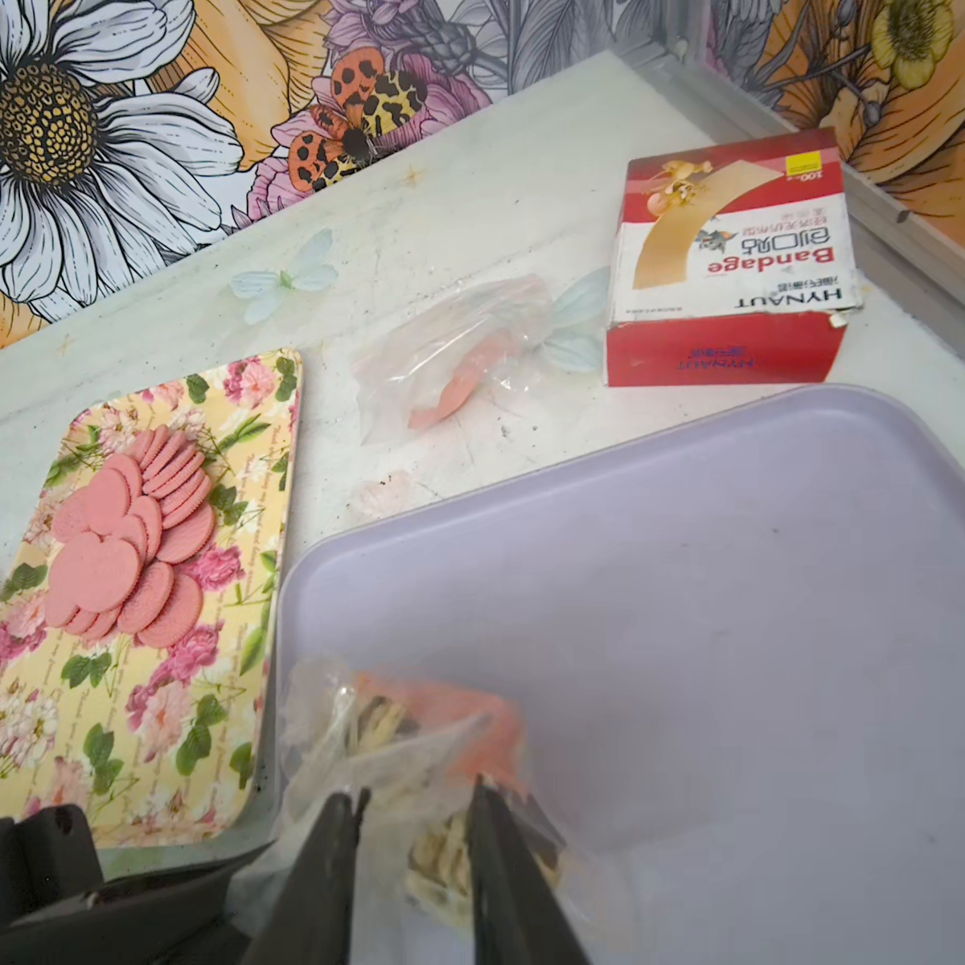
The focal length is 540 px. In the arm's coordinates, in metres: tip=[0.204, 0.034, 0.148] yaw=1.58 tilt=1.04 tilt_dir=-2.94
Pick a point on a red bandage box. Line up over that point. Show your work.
Red bandage box: pixel (732, 258)
Spot straight below the gripper: (528, 840)
Gap right in the image ≈ 0.132 m
Gap up in the image ≈ 0.239 m
Image right, in the arm's axes = (cos(yaw), sin(yaw)) = (cos(1.58), sin(1.58)) = (-0.009, 1.000)
Image up, in the arm's axes = (-sin(yaw), cos(yaw)) = (-1.000, -0.009)
Move = gap right × image right + gap up × image up = 0.132 × (-0.009, 1.000) + 0.239 × (-1.000, -0.009) = (-0.240, 0.130) m
Goal = tip + move = (0.204, 0.034) + (-0.240, 0.130) = (-0.036, 0.164) m
Distance to move = √((-0.240)² + 0.130²) = 0.273 m
Already lined up (within 0.02 m)? 0.273 ≥ 0.02, so no
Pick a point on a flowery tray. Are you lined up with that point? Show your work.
Flowery tray: pixel (121, 769)
Spot straight below the gripper: (528, 840)
Gap right in the image ≈ -0.205 m
Gap up in the image ≈ 0.030 m
Image right, in the arm's axes = (cos(yaw), sin(yaw)) = (cos(1.58), sin(1.58)) = (-0.009, 1.000)
Image up, in the arm's axes = (-sin(yaw), cos(yaw)) = (-1.000, -0.009)
Move = gap right × image right + gap up × image up = -0.205 × (-0.009, 1.000) + 0.030 × (-1.000, -0.009) = (-0.028, -0.205) m
Goal = tip + move = (0.204, 0.034) + (-0.028, -0.205) = (0.176, -0.171) m
Distance to move = √((-0.028)² + (-0.205)²) = 0.207 m
Lined up (within 0.02 m)? 0.207 ≥ 0.02, so no
